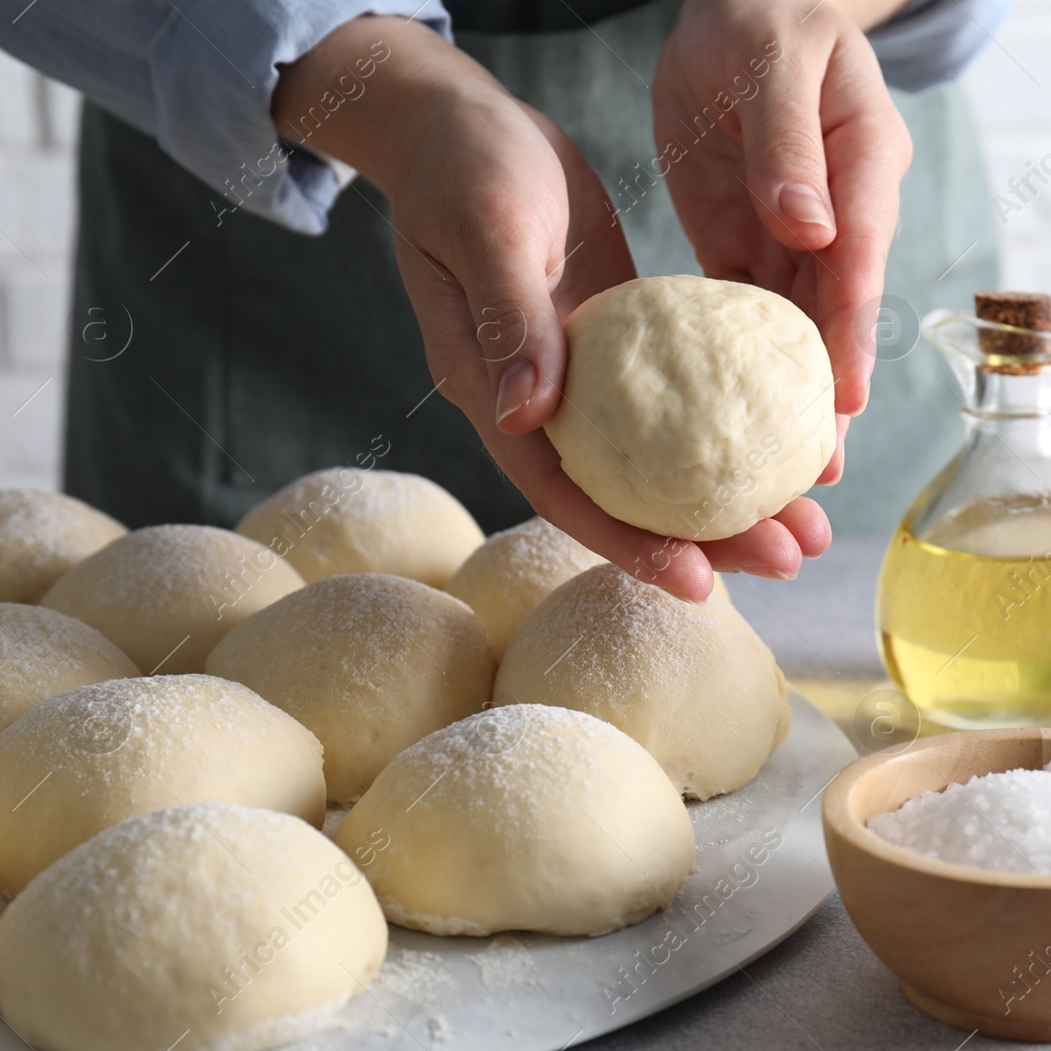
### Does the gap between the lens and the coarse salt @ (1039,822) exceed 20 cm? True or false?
True.

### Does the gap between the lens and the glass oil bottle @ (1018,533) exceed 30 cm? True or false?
True.

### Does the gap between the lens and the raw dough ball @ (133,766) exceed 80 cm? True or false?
False.

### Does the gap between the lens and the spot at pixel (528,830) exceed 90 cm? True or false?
False.

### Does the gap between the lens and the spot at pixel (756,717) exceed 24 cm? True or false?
True.

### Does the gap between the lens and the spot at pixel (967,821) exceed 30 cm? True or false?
True.

